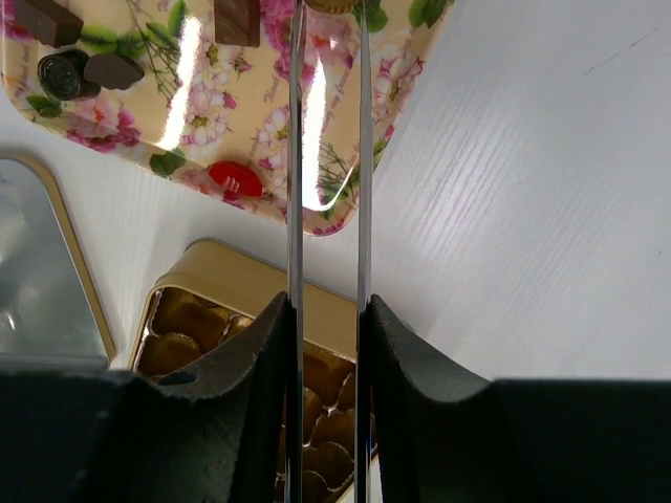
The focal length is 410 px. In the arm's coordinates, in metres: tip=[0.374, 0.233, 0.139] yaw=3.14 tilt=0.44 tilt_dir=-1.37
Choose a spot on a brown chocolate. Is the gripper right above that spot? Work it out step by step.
Brown chocolate: pixel (236, 16)
Spot straight below the gripper: (350, 205)
Error right in the image ≈ -0.057 m
Error up in the image ≈ 0.099 m
Image right, in the arm's axes = (cos(yaw), sin(yaw)) = (cos(3.14), sin(3.14)) = (-1.000, 0.002)
Image up, in the arm's axes = (-sin(yaw), cos(yaw)) = (-0.002, -1.000)
Move = error right · image right + error up · image up = -0.057 · (-1.000, 0.002) + 0.099 · (-0.002, -1.000) = (0.057, -0.099) m
Goal = tip + move = (0.374, 0.233) + (0.057, -0.099) = (0.431, 0.134) m
Distance to move = √(0.057² + (-0.099)²) = 0.114 m
Lined up (within 0.02 m)? 0.114 ≥ 0.02, so no
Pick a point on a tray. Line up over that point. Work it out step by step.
Tray: pixel (208, 104)
Spot straight below the gripper: (350, 205)
Error right in the image ≈ -0.083 m
Error up in the image ≈ 0.056 m
Image right, in the arm's axes = (cos(yaw), sin(yaw)) = (cos(3.14), sin(3.14)) = (-1.000, 0.002)
Image up, in the arm's axes = (-sin(yaw), cos(yaw)) = (-0.002, -1.000)
Move = error right · image right + error up · image up = -0.083 · (-1.000, 0.002) + 0.056 · (-0.002, -1.000) = (0.083, -0.056) m
Goal = tip + move = (0.374, 0.233) + (0.083, -0.056) = (0.457, 0.177) m
Distance to move = √(0.083² + (-0.056)²) = 0.100 m
Lined up already (within 0.02 m)? 0.100 ≥ 0.02, so no
